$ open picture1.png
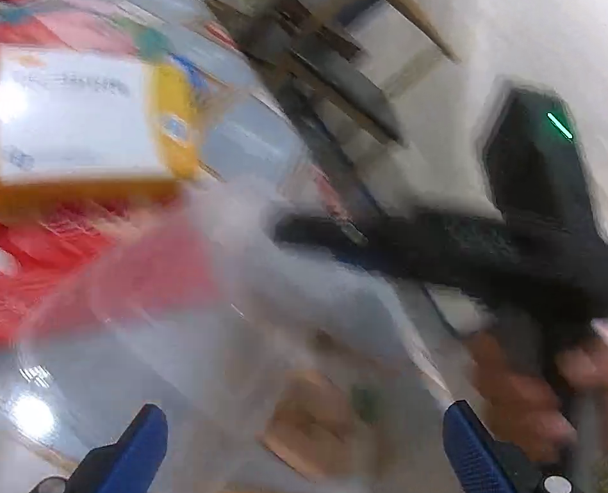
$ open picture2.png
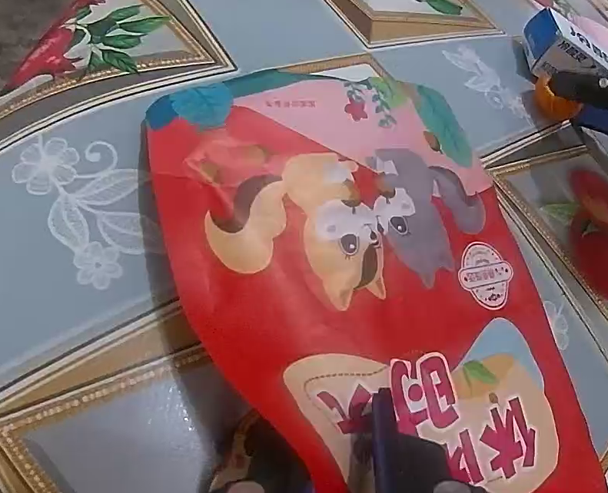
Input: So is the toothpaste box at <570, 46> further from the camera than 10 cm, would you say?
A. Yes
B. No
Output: A
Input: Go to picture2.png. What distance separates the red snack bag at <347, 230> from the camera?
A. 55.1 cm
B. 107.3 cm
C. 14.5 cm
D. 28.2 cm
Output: C
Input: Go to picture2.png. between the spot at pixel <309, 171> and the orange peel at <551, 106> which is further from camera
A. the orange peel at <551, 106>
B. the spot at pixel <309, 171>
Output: A
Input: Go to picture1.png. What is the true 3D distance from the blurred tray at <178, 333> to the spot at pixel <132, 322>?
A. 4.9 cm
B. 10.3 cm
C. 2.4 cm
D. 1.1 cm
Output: C
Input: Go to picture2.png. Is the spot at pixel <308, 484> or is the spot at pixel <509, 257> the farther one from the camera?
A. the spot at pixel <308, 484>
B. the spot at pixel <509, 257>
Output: B
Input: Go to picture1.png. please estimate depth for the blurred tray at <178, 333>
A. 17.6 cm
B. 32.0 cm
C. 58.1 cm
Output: A
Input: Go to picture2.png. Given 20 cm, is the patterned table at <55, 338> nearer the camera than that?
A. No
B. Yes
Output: B
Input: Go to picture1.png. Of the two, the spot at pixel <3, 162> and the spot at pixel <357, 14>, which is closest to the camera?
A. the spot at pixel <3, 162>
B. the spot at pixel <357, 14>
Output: A
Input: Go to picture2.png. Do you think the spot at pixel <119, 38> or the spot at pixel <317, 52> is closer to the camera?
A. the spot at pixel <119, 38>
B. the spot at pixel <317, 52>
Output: A
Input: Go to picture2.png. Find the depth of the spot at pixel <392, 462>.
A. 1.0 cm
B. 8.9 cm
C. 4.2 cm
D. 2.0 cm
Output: B
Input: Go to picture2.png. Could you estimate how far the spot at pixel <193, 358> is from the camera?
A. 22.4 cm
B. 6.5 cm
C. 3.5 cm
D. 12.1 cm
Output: D
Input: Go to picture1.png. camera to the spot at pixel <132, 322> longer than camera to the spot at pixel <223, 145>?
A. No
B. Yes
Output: A
